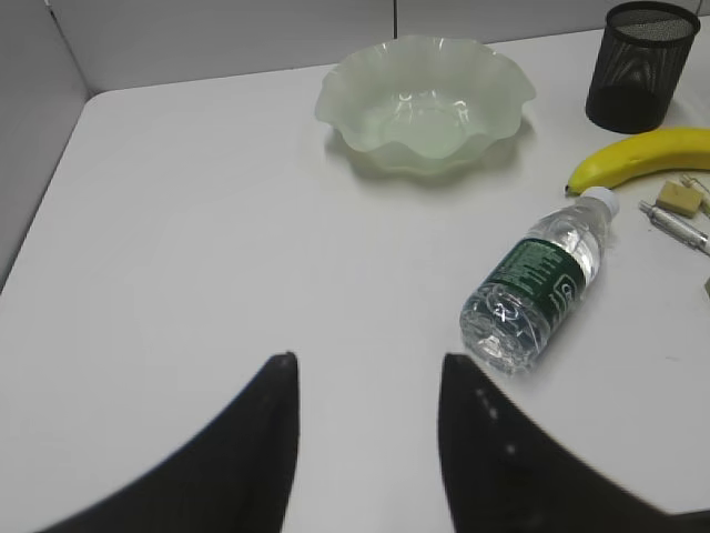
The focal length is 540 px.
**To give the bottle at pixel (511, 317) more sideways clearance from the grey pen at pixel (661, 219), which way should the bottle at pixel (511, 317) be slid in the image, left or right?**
Left.

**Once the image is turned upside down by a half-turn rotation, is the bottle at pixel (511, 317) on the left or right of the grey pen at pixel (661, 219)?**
Right.

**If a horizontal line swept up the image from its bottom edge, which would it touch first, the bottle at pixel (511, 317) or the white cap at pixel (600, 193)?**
The bottle.

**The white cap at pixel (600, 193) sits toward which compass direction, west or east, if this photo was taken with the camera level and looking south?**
West.

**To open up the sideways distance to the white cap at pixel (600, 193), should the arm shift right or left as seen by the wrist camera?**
Left.

